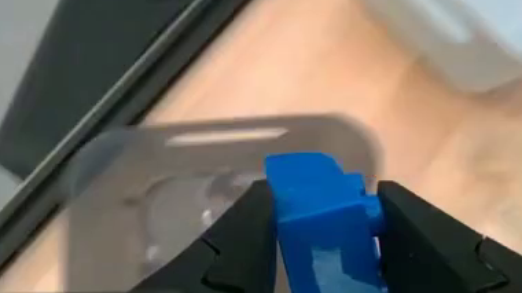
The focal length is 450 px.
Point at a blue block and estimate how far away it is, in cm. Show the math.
Location: (330, 222)
Endpoints: (282, 253), (372, 237)
Size in the image = sqrt((372 - 282)**2 + (253 - 237)**2) = 91 px
Real size ~ 1.9 cm
Depth = focal length * real size / size in the image = 450 * 1.9 / 91 = 9.4 cm
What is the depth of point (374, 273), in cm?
9.1
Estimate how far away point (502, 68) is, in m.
0.241
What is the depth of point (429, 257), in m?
0.073
